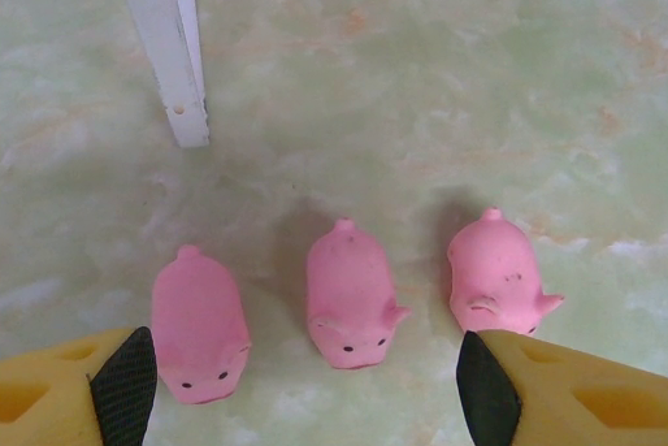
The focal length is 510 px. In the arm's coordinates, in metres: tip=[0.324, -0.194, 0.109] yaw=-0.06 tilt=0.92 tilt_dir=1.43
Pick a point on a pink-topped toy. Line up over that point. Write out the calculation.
Pink-topped toy: pixel (498, 285)
Where the gripper would land: (280, 349)
Error right in the image ≈ 0.071 m
Error up in the image ≈ 0.020 m
Image right, in the arm's axes = (cos(yaw), sin(yaw)) = (cos(-0.06), sin(-0.06)) = (0.998, -0.060)
Image up, in the arm's axes = (-sin(yaw), cos(yaw)) = (0.060, 0.998)
Move = error right × image right + error up × image up = 0.071 × (0.998, -0.060) + 0.020 × (0.060, 0.998) = (0.072, 0.016) m
New position = tip + move = (0.324, -0.194) + (0.072, 0.016) = (0.396, -0.178) m
Length of the move = √(0.072² + 0.016²) = 0.074 m
Lined up already (within 0.02 m)? 0.074 ≥ 0.02, so no
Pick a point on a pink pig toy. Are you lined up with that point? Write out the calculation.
Pink pig toy: pixel (200, 330)
Where the gripper would land: (280, 349)
Error right in the image ≈ -0.026 m
Error up in the image ≈ 0.003 m
Image right, in the arm's axes = (cos(yaw), sin(yaw)) = (cos(-0.06), sin(-0.06)) = (0.998, -0.060)
Image up, in the arm's axes = (-sin(yaw), cos(yaw)) = (0.060, 0.998)
Move = error right × image right + error up × image up = -0.026 × (0.998, -0.060) + 0.003 × (0.060, 0.998) = (-0.026, 0.005) m
New position = tip + move = (0.324, -0.194) + (-0.026, 0.005) = (0.298, -0.189) m
Length of the move = √((-0.026)² + 0.005²) = 0.026 m
Lined up (within 0.02 m)? 0.026 ≥ 0.02, so no
